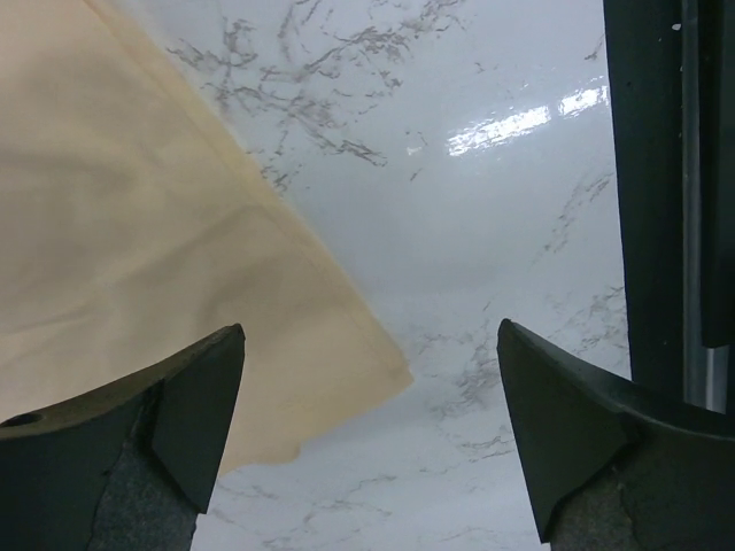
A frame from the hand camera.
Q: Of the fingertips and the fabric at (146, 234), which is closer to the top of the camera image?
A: The fabric at (146, 234)
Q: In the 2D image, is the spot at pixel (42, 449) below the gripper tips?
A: Yes
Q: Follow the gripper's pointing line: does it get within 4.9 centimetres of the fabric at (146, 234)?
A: No
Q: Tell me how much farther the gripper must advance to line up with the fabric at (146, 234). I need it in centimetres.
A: 5.2
